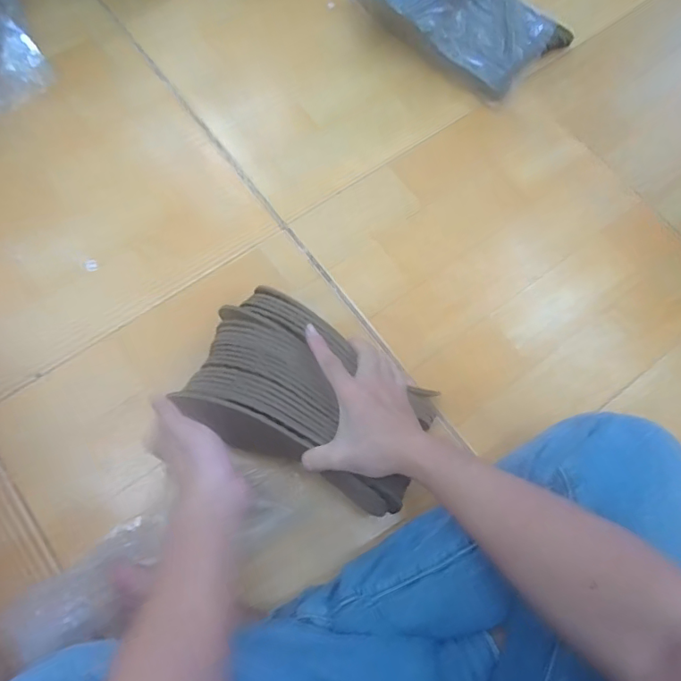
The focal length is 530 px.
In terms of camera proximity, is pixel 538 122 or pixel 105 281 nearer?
pixel 105 281

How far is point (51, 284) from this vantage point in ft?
2.049

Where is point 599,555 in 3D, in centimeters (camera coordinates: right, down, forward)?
(16.6, 13.8, 33.6)

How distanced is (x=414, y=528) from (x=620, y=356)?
326mm

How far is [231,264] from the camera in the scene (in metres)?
0.630

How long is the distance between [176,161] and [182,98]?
0.334 ft

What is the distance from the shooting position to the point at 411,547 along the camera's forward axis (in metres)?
0.468

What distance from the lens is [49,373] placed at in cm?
57.8

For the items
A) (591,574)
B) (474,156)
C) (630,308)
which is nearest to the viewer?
(591,574)

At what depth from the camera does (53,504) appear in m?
0.536

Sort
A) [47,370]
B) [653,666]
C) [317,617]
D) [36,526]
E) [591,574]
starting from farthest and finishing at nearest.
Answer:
[47,370] → [36,526] → [317,617] → [591,574] → [653,666]

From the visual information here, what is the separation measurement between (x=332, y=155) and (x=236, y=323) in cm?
28.9

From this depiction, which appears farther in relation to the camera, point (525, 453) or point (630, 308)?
point (630, 308)

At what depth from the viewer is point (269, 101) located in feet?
2.390

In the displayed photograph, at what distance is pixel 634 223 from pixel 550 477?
0.424 metres

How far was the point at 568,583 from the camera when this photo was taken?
0.337 meters

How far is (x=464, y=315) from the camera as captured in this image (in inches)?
25.07

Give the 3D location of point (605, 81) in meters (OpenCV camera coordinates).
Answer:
(0.375, -0.365, 0.768)

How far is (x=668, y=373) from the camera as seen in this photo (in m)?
0.617

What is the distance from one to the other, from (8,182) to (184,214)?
219mm

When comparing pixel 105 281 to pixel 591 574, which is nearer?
pixel 591 574

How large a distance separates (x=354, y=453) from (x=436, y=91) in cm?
52.2

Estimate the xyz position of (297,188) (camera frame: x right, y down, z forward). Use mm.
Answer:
(-56, -194, 690)
